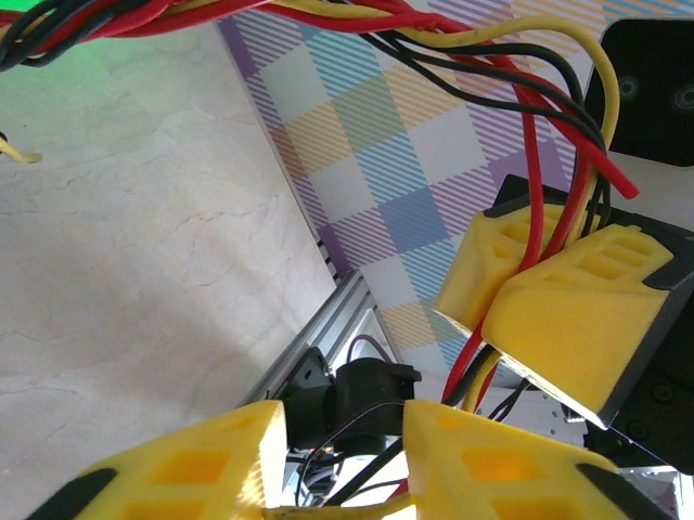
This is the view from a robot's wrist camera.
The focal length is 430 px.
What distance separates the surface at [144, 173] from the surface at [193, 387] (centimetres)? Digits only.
20.2

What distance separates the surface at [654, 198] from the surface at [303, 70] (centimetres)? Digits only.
57.8

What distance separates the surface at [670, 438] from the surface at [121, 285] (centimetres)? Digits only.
35.5

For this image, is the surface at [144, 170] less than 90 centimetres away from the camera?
Yes.

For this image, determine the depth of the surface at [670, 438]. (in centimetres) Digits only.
13.1

